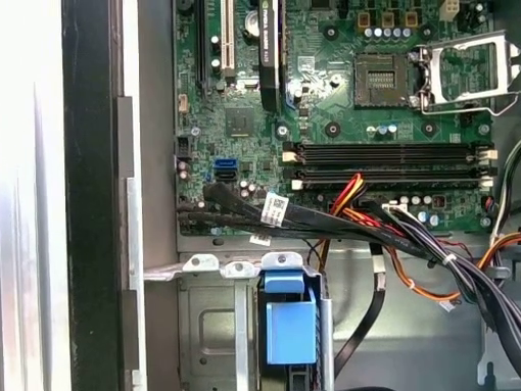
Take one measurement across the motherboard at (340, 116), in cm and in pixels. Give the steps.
Real size ≈ 24.2 cm
Opposite edges: (176, 116), (490, 116)
Apparent size = 490 - 176 = 314 px
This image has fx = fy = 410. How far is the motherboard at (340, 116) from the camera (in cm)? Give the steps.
Distance from the camera = focal length × real size / apparent size = 410 × 24.2 / 314 = 31.6 cm
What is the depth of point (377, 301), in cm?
27.0
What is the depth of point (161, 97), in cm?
27.6
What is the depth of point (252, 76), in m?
0.307
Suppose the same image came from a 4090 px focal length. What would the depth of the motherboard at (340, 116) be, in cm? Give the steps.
Distance from the camera = focal length × real size / apparent size = 4090 × 24.2 / 314 = 315.2 cm
